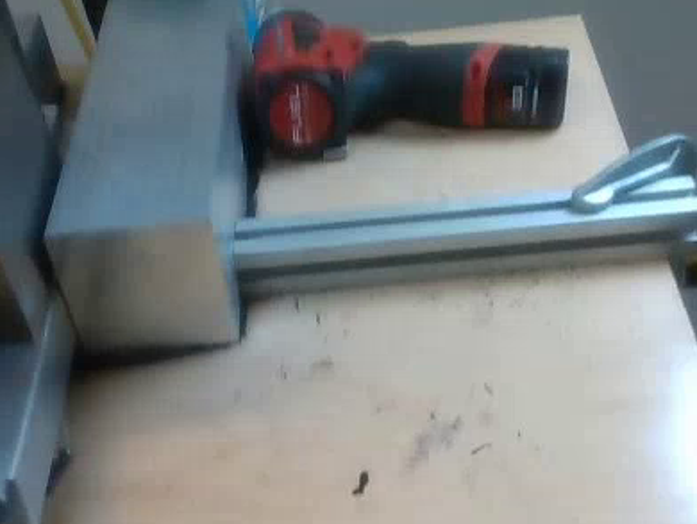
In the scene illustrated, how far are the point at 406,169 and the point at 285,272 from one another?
130 millimetres

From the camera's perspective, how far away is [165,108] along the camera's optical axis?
1.946 feet

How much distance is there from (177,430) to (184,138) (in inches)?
5.95

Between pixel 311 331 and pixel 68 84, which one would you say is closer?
pixel 311 331

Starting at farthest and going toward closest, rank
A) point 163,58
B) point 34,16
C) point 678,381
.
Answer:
point 34,16, point 163,58, point 678,381

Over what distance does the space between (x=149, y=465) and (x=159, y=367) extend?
65mm

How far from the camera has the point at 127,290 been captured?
0.528 m

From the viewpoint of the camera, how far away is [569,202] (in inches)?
22.35

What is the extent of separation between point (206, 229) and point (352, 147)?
20.0 centimetres

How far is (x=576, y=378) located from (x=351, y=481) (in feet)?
0.395

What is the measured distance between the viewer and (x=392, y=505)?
1.527 ft

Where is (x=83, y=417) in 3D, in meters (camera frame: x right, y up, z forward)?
(-0.128, -0.075, 0.528)

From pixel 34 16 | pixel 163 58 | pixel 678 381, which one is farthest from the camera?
pixel 34 16

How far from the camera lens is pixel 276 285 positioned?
0.576 m

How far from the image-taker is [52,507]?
0.485 metres

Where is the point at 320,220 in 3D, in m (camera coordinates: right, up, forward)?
(-0.015, 0.022, 0.578)

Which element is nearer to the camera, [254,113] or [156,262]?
[156,262]

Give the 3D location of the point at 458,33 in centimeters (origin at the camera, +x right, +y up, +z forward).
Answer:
(7.9, 16.4, 79.5)

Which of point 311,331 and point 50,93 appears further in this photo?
point 50,93

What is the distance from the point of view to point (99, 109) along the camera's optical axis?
23.47 inches

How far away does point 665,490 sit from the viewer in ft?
1.497

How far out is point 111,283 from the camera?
1.721 ft

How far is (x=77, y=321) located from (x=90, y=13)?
33.2cm
